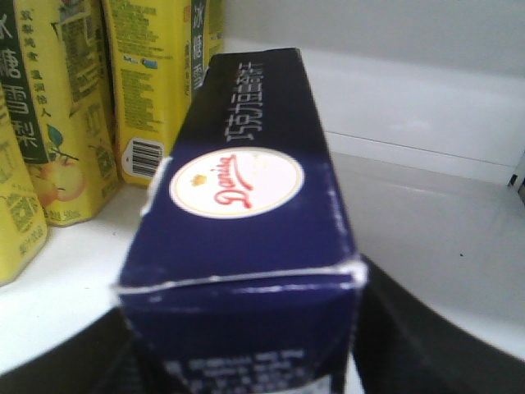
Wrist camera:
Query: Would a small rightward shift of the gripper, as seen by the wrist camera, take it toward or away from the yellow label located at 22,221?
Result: away from
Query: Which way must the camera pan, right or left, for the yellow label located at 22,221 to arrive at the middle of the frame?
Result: left
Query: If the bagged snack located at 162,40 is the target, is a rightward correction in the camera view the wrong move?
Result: yes
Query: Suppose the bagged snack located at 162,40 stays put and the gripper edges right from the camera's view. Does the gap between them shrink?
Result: no
